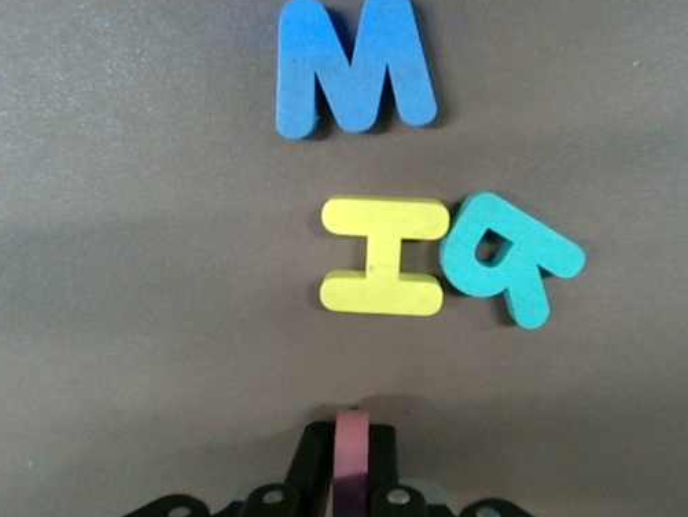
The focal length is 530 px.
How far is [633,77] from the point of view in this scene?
0.126 metres

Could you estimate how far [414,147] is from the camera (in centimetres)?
13.4

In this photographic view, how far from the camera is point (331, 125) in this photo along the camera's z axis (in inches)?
5.29

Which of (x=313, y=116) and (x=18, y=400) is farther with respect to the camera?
(x=18, y=400)

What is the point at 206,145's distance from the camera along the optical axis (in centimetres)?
13.8

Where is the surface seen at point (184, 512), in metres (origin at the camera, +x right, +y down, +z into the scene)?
(-0.033, 0.053, 0.111)

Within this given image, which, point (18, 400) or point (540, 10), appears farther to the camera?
point (18, 400)

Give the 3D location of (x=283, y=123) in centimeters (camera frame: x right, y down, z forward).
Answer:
(-1.4, -3.2, 12.8)

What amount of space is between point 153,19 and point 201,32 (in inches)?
0.46

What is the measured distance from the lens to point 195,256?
14.4 cm

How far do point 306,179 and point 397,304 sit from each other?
0.039m

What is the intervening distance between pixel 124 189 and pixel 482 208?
0.091 metres

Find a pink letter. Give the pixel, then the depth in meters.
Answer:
[350, 480], 0.129 meters

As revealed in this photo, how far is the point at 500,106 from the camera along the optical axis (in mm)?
130

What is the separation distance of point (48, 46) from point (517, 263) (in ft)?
0.413

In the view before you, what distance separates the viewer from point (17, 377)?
156mm

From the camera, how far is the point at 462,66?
5.07 inches
